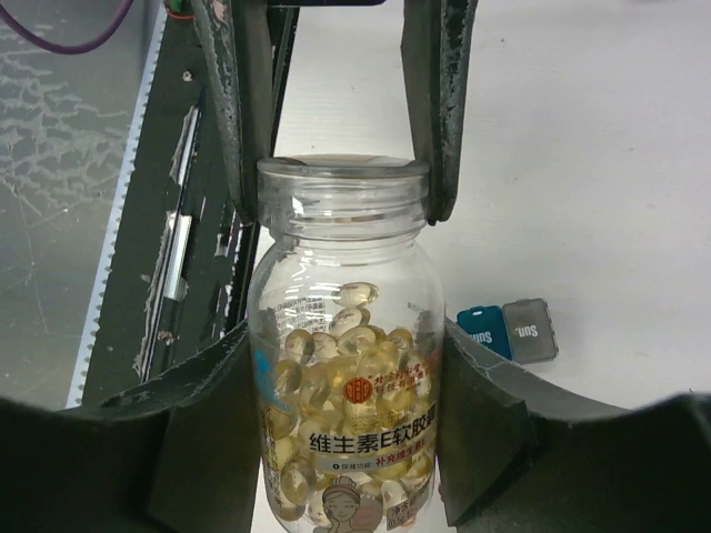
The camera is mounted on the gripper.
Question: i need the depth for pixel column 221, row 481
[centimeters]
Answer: 8.5 cm

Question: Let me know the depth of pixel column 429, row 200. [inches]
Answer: 3.9 in

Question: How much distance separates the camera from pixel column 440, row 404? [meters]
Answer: 0.117 m

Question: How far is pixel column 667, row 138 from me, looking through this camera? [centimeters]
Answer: 29.8 cm

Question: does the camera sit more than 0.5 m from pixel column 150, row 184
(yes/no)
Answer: no

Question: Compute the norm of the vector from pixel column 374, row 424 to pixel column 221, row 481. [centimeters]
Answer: 3.4 cm

